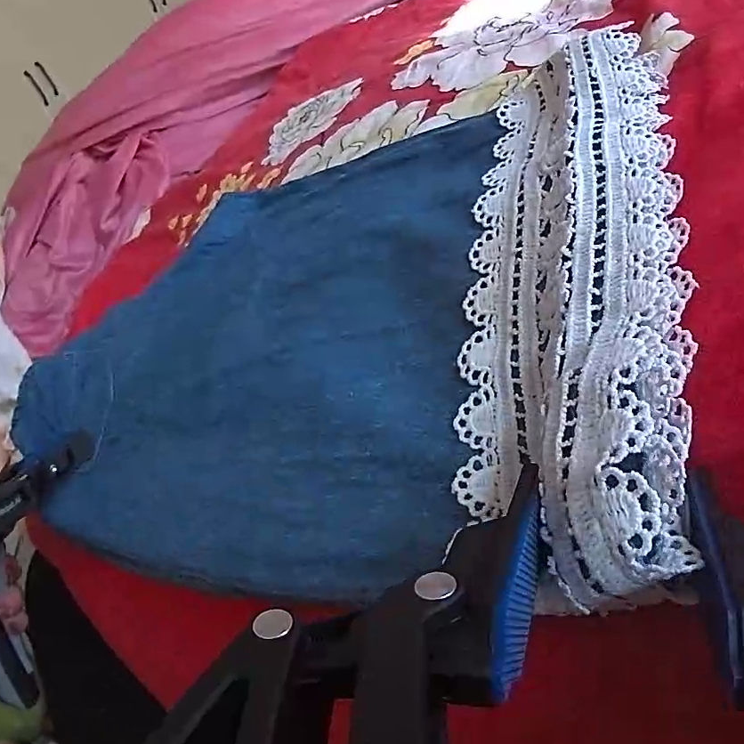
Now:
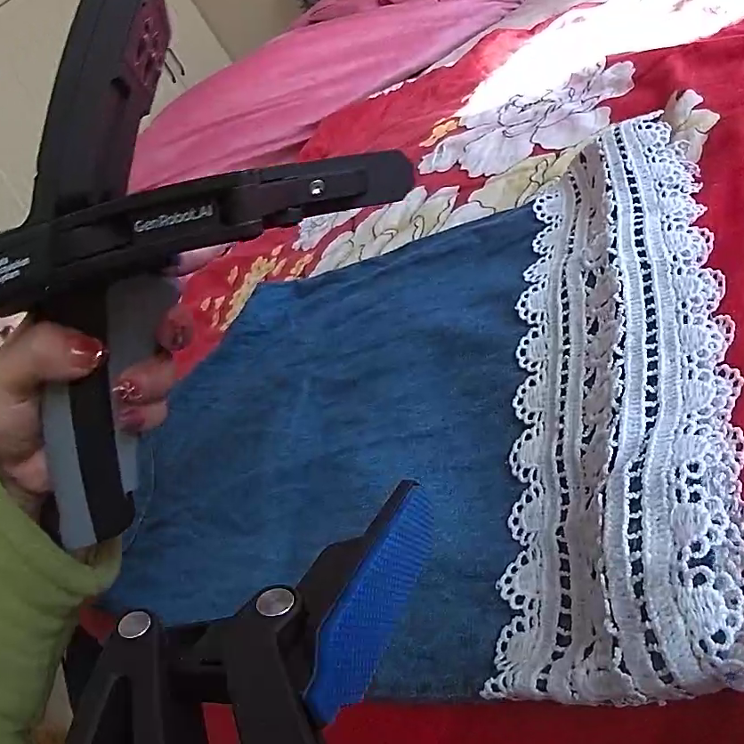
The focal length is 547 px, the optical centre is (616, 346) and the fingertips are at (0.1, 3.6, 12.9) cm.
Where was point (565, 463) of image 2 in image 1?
[521, 370]
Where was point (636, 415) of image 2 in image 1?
[582, 319]
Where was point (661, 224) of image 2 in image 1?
[620, 128]
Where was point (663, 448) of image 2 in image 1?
[600, 353]
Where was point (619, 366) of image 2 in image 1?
[567, 268]
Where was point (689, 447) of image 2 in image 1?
[624, 351]
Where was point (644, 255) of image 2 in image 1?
[600, 158]
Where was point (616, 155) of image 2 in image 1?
[581, 62]
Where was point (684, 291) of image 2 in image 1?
[637, 192]
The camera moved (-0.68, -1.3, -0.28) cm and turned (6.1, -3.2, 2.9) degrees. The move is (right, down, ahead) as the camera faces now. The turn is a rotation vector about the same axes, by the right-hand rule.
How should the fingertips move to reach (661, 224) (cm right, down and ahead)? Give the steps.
Same point in image 1: (620, 128)
Lens distortion: too large to triangulate
Depth by eye ≈ 17.5 cm
Right of the camera = (x − centre x) × depth / focal length = (661 − 616) × 17.5 / 547 = 1.4 cm
Down from the camera = (y − centre y) × depth / focal length = (224 − 346) × 17.5 / 547 = -3.9 cm
Offset = (right, down, depth) − fingertips = (1.4, -3.9, 17.5) − (0.1, 3.6, 12.9) = (1.3, -7.5, 4.6) cm
Between the fingers? no
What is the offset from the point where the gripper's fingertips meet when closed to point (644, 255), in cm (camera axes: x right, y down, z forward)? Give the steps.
Same point in image 1: (600, 158)
Lens distortion: too large to triangulate
Depth by eye ≈ 16.8 cm
Right of the camera = (x − centre x) × depth / focal length = (644 − 616) × 16.8 / 547 = 0.9 cm
Down from the camera = (y − centre y) × depth / focal length = (255 − 346) × 16.8 / 547 = -2.8 cm
Offset = (right, down, depth) − fingertips = (0.9, -2.8, 16.8) − (0.1, 3.6, 12.9) = (0.8, -6.4, 3.9) cm
Between the fingers? no
